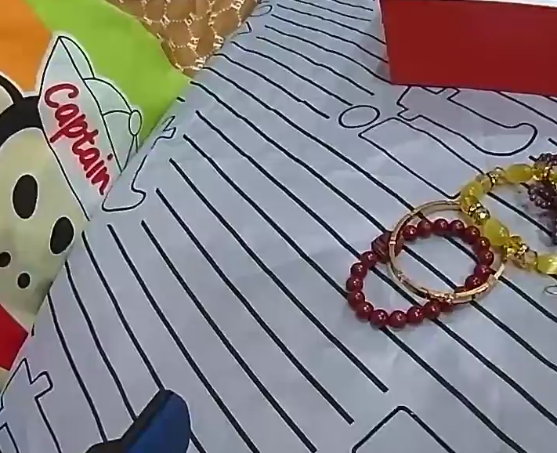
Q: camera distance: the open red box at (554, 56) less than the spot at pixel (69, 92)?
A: yes
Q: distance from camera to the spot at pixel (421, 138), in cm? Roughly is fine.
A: approx. 27 centimeters
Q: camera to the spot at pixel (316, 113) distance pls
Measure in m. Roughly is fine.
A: approx. 0.31 meters
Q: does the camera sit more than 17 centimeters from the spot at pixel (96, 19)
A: yes
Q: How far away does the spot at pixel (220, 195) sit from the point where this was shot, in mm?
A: approx. 281 millimeters
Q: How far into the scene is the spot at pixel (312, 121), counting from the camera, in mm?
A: approx. 307 millimeters
